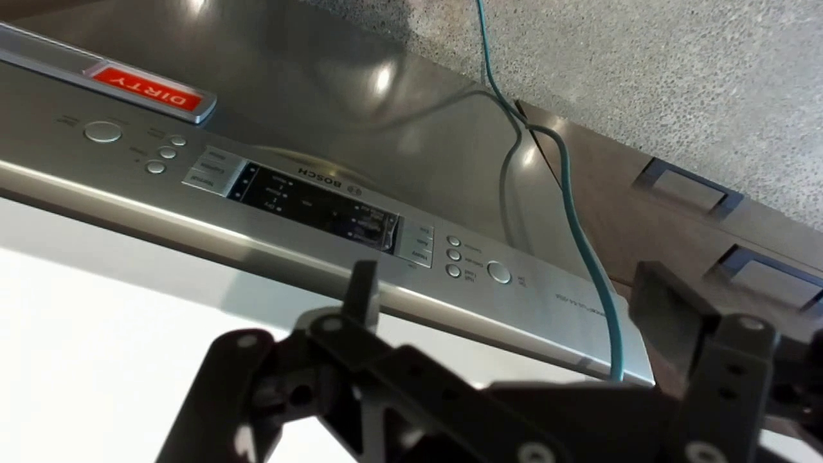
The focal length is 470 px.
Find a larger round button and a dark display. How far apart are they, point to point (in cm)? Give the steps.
Larger round button: at (104, 132), depth ≈ 31.6 cm
Dark display: at (287, 197), depth ≈ 34.0 cm
Gap in the image plane ≈ 12.3 cm
Depth gap = 34.0 - 31.6 = 2.4 cm
Distance = √(gap in the image plane² + depth gap²) = √(12.3² + 2.4²) = 12.5 cm
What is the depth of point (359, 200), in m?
0.368
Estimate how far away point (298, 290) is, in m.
0.308
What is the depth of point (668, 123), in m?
1.082
